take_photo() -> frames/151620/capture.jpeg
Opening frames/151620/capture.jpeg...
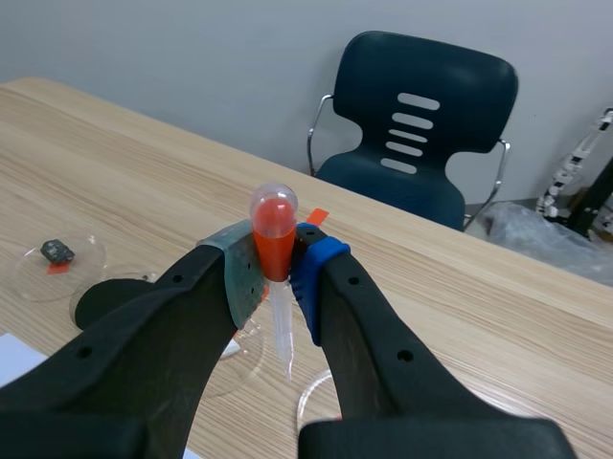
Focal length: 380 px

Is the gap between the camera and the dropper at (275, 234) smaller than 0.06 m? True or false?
False.
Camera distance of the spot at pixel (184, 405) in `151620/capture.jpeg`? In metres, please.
About 0.081 m.
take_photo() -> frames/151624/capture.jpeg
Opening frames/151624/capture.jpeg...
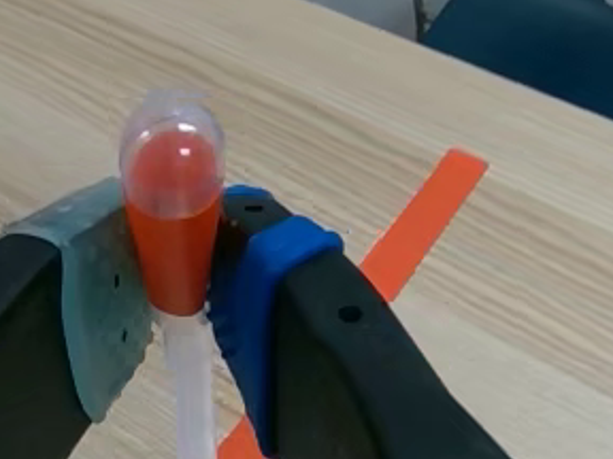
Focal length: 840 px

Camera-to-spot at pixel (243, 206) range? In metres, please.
About 0.108 m.
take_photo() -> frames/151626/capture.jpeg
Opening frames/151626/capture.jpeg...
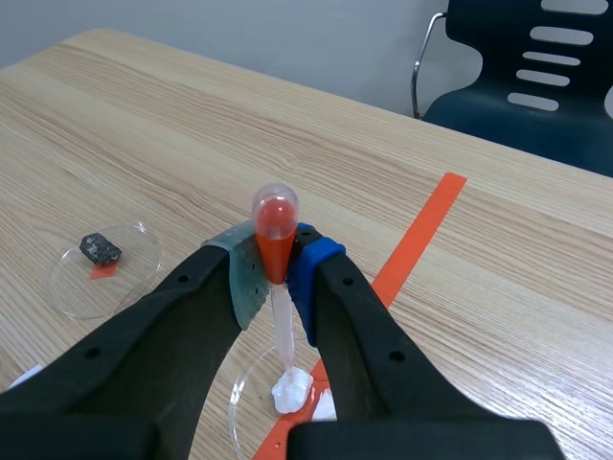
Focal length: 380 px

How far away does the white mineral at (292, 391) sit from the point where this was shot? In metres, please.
About 0.223 m.
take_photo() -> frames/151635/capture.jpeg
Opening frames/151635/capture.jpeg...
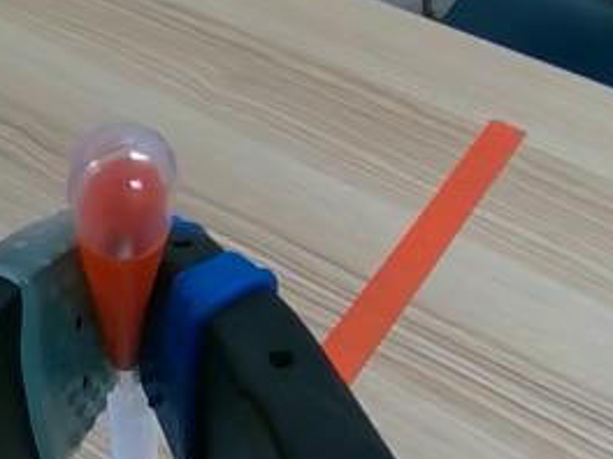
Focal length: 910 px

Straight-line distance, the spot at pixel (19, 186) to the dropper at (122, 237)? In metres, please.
About 0.363 m.
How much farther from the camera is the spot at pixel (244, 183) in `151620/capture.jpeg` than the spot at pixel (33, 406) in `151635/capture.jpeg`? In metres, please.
0.443 m.
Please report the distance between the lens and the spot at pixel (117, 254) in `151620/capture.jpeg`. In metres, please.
About 0.424 m.
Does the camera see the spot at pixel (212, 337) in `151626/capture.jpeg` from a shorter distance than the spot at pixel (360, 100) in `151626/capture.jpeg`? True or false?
True.
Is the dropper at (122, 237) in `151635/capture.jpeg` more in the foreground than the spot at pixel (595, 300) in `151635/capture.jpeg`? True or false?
True.
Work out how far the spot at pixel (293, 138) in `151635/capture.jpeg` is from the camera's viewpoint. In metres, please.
About 0.476 m.
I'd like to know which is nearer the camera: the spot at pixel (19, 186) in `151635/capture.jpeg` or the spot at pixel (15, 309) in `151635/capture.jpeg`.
The spot at pixel (15, 309) in `151635/capture.jpeg`.
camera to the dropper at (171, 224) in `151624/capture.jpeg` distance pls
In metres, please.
About 0.100 m.
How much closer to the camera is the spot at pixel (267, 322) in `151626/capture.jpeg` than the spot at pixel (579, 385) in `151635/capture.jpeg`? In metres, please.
0.122 m.
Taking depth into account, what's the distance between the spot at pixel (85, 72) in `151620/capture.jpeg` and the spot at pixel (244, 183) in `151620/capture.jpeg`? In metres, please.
About 0.804 m.
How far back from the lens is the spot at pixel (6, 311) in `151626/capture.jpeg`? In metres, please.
About 0.290 m.
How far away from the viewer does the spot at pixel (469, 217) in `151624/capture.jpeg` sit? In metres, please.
About 0.368 m.
